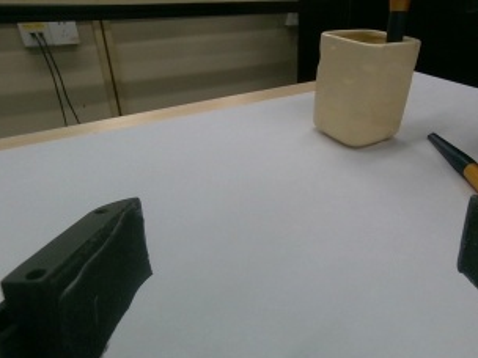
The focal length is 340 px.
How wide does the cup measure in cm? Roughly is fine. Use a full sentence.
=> The real-world width of the cup is close to 10cm.
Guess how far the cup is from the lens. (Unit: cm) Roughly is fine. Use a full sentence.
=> The camera depth at the cup is 33cm.
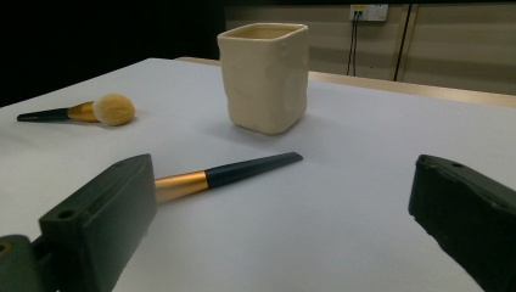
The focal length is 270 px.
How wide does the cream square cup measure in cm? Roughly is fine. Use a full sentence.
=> The real-world width of the cream square cup is close to 10cm.
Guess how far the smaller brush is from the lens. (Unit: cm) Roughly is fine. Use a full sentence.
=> The camera depth at the smaller brush is 24cm.
